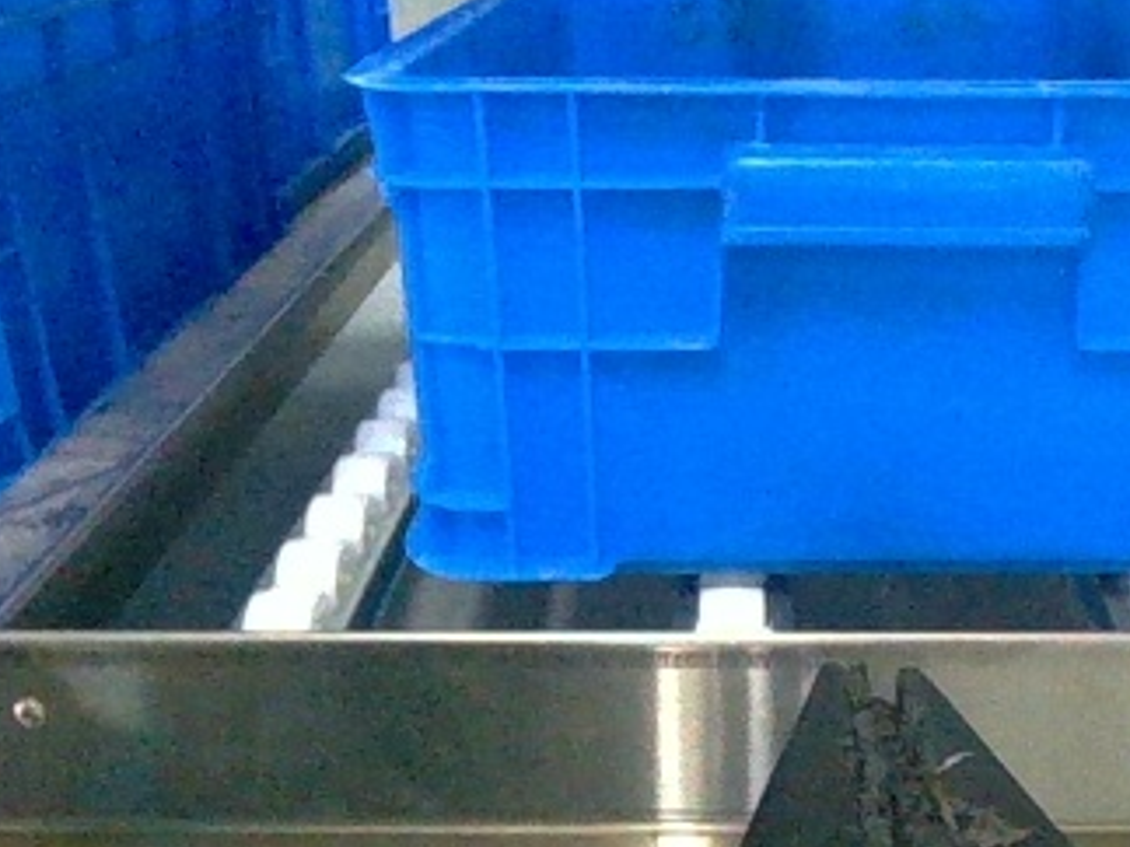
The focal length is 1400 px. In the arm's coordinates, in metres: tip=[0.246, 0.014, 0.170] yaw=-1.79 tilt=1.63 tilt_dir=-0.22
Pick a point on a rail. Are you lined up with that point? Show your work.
Rail: at (313, 754)
Spot straight below the gripper: (882, 778)
Gap right in the image ≈ -0.139 m
Gap up in the image ≈ 0.257 m
Image right, in the arm's axes = (cos(yaw), sin(yaw)) = (cos(-1.79), sin(-1.79)) = (-0.217, -0.976)
Image up, in the arm's axes = (-sin(yaw), cos(yaw)) = (0.976, -0.217)
Move = gap right × image right + gap up × image up = -0.139 × (-0.217, -0.976) + 0.257 × (0.976, -0.217) = (0.281, 0.080) m
Goal = tip + move = (0.246, 0.014) + (0.281, 0.080) = (0.527, 0.094) m
Length of the move = √(0.281² + 0.080²) = 0.292 m
Lined up (within 0.02 m)? 0.292 ≥ 0.02, so no
